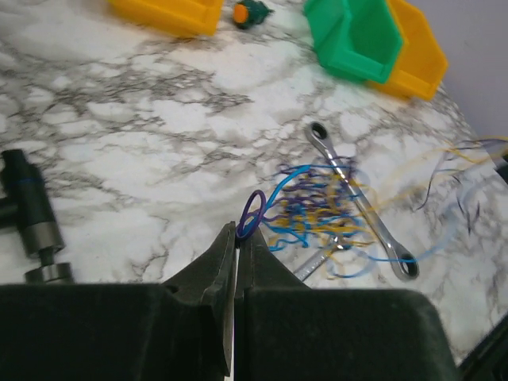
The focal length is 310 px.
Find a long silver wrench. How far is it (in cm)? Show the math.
Position in the image: (405, 265)
Opposite edges: (311, 123), (413, 278)
Size in the image = √((413 − 311)² + (278 − 123)²) = 186 px
Real size ≈ 23.0 cm
Depth = focal length × real size / size in the image = 310 × 23.0 / 186 = 38.3 cm
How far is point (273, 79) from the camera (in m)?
0.421
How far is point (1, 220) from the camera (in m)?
0.201
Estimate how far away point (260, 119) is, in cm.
37.6
